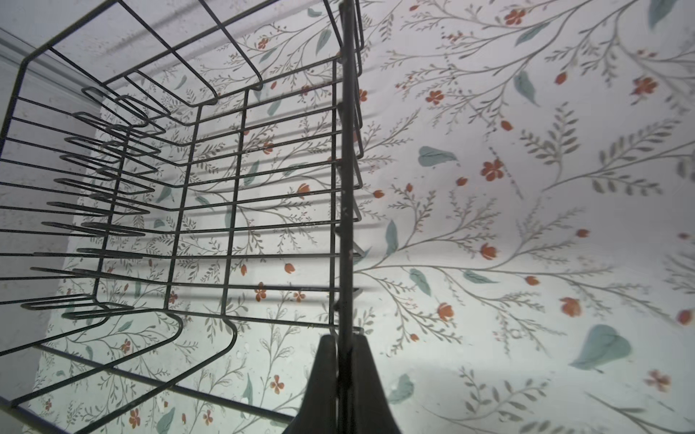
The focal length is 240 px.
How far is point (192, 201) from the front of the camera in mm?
312

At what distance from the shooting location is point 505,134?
19.5 centimetres

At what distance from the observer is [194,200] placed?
1.020ft

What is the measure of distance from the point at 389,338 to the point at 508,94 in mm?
211

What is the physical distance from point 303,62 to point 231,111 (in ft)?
0.366

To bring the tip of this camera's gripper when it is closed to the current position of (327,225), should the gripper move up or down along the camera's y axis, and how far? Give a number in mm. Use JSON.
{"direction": "up", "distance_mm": 37}

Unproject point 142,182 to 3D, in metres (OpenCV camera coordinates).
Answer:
(-0.298, -0.039, 0.357)

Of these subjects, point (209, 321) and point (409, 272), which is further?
point (209, 321)

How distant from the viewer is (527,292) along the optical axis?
0.170m

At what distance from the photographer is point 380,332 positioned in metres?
0.199

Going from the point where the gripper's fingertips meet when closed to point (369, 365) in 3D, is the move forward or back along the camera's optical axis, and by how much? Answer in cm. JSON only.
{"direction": "back", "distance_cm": 2.0}

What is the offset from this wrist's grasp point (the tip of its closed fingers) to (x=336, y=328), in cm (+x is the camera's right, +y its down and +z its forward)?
(-0.6, 4.5, 11.7)

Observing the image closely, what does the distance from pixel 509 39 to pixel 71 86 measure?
71.1 centimetres

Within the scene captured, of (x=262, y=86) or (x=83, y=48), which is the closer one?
(x=262, y=86)

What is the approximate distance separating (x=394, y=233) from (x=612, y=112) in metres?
0.174

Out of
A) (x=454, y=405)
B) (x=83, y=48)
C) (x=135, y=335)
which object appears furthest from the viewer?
(x=83, y=48)

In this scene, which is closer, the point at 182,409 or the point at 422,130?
the point at 422,130

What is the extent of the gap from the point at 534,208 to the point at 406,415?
17.2 centimetres

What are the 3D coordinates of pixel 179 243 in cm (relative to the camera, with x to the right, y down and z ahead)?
(-20.7, 3.9, 30.4)

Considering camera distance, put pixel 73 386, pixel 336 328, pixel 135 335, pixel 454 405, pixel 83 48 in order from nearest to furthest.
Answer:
pixel 454 405
pixel 336 328
pixel 135 335
pixel 73 386
pixel 83 48

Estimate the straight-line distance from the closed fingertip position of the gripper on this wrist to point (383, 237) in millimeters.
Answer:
128

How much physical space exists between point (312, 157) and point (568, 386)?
257 millimetres

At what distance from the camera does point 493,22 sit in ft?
0.715

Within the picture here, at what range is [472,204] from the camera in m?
0.194

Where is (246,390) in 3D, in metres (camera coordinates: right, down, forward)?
(-0.094, 0.160, 0.231)

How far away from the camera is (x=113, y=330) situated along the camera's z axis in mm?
316

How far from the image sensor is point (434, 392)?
0.177 metres
